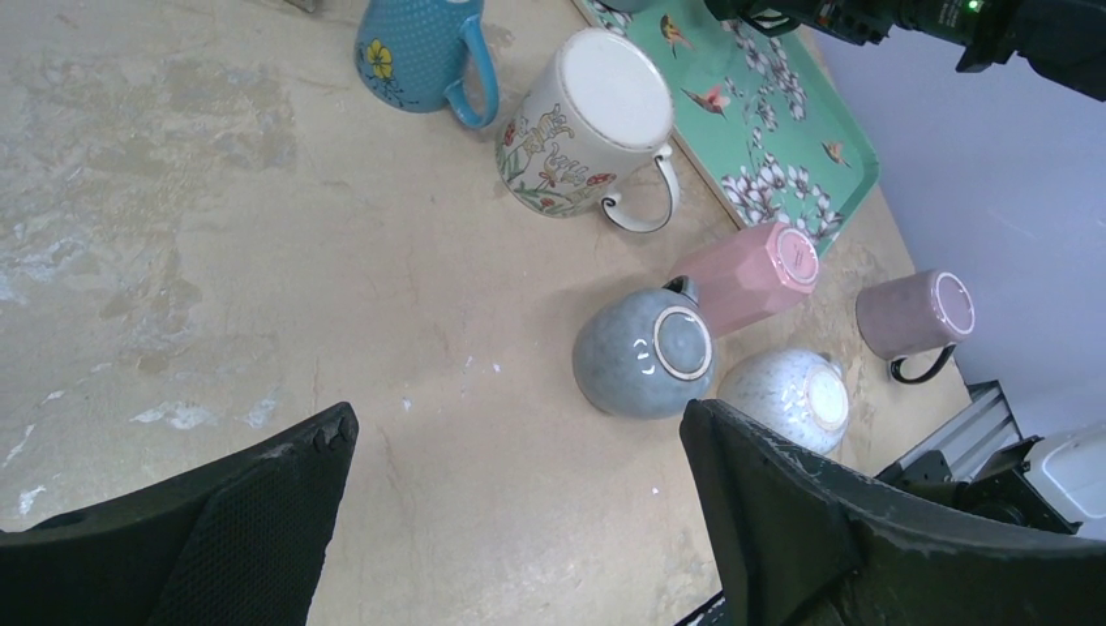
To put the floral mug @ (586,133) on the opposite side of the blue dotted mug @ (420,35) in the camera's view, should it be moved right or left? Left.
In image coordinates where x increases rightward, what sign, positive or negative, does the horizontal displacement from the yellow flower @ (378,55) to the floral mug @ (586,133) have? Positive.
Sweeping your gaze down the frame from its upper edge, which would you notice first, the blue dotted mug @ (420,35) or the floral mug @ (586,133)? The blue dotted mug.
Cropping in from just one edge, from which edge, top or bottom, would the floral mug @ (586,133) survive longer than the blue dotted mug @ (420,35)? Top.
